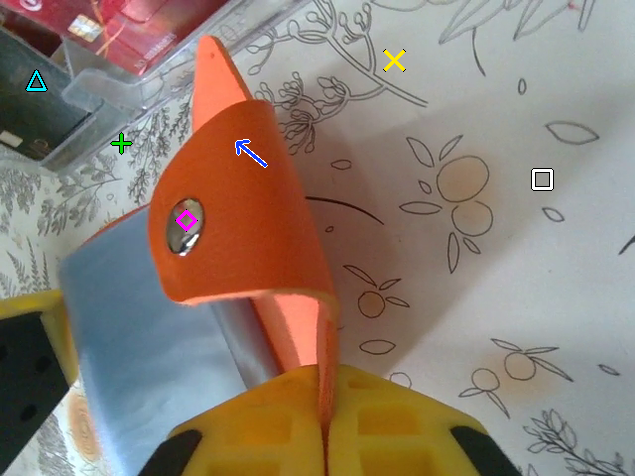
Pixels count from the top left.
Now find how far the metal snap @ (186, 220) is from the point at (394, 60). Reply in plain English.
About 0.072 meters apart.

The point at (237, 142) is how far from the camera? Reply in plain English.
About 0.064 meters.

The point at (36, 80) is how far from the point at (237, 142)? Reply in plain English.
Estimated: 0.144 meters.

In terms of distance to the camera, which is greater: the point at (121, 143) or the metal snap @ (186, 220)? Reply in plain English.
The point at (121, 143) is further.

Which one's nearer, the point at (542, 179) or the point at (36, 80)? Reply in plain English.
I'd say the point at (542, 179).

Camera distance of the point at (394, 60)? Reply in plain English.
About 0.103 meters from the camera.

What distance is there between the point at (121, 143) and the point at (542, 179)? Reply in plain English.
Straight line: 0.180 meters.

